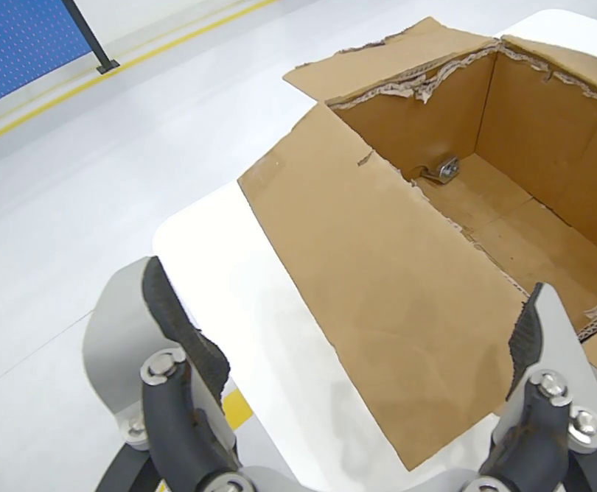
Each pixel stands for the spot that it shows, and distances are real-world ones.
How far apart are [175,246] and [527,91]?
0.481 m

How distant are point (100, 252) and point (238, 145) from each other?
0.720 metres

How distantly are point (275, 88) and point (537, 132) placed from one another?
173.0 centimetres

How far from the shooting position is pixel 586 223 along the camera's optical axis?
0.368m

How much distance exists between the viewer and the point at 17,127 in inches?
89.22

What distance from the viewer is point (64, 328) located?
1.272 m

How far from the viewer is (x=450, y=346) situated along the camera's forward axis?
17.7cm

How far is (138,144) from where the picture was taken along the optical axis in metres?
1.855

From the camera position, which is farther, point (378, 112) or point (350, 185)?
point (378, 112)

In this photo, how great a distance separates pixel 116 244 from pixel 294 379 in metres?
1.318

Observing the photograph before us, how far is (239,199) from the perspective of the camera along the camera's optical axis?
0.532 metres

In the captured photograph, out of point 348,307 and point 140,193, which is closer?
point 348,307

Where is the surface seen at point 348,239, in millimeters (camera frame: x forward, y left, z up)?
(266, -38, 5)

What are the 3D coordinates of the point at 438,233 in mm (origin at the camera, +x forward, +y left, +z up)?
(231, -95, 9)

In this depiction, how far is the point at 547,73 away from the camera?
0.353m

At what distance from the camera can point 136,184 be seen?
166.3 centimetres

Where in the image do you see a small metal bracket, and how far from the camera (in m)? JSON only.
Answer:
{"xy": [445, 170], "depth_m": 0.469}

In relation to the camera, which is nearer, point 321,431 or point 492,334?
point 492,334
